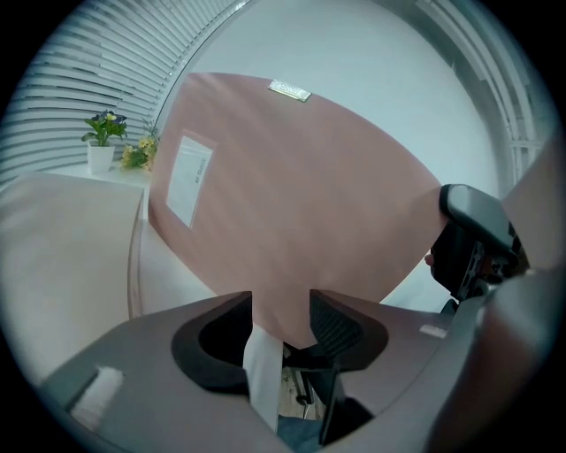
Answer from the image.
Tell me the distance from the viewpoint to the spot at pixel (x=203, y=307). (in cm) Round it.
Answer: 6 cm
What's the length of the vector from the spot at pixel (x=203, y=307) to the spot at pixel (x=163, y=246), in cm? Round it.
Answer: 17 cm
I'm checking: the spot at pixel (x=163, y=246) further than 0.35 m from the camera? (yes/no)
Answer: no
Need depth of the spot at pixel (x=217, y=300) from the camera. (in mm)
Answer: 70 mm
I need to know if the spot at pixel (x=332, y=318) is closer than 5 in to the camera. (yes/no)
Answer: yes
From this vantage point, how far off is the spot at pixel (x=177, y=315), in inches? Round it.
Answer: 2 in
